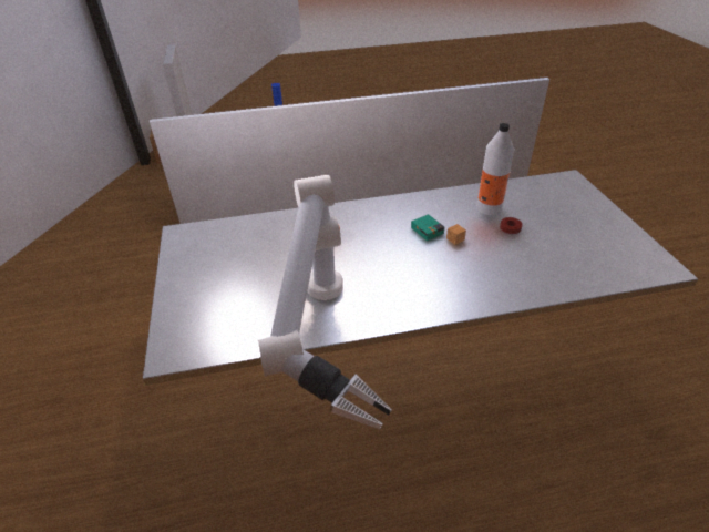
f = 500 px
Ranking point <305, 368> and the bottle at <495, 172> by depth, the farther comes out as the bottle at <495, 172>.
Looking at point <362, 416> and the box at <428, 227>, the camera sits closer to point <362, 416>.
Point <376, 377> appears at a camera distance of 220 centimeters.
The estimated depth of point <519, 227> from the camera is 164 centimeters.
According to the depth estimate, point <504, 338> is 235 centimeters from the camera.
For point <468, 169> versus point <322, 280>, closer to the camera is point <322, 280>.
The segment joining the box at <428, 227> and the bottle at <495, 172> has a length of 28 centimeters.
